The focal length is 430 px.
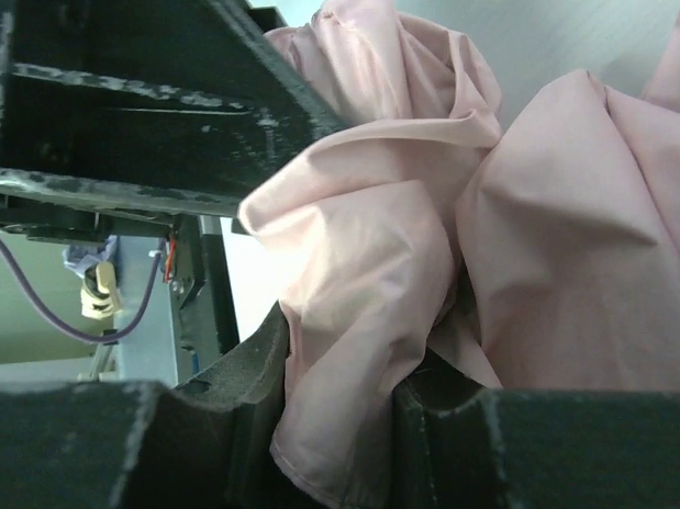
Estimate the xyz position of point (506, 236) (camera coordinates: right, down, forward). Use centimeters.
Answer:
(4.5, -0.5, 11.5)

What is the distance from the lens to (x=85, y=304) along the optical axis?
2.801 feet

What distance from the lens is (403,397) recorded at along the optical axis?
7.4cm

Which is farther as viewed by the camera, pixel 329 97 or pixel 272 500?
pixel 329 97

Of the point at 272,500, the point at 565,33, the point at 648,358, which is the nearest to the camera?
the point at 272,500

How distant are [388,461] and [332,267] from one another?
4.3cm

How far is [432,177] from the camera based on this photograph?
0.113m

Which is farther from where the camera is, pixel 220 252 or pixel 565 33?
pixel 220 252

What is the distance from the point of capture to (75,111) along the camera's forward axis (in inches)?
4.05

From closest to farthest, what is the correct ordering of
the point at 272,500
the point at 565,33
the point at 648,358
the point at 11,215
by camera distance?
the point at 272,500
the point at 648,358
the point at 565,33
the point at 11,215

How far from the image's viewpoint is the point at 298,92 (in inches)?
4.18

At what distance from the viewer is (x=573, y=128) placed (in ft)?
0.363

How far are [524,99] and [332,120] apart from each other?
0.073 metres

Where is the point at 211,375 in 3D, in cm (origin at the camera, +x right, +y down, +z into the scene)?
(-2.5, 2.3, 8.1)

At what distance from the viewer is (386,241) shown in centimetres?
9.5

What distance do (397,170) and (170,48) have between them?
0.064 m

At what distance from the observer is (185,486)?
0.139 feet

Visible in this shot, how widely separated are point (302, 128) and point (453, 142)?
0.124 ft

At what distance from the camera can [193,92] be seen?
106 mm

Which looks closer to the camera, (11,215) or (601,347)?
(601,347)

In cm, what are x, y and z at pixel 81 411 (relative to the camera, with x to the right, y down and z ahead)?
(-2.0, 1.2, 3.2)

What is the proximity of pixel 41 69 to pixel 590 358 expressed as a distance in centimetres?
15.2
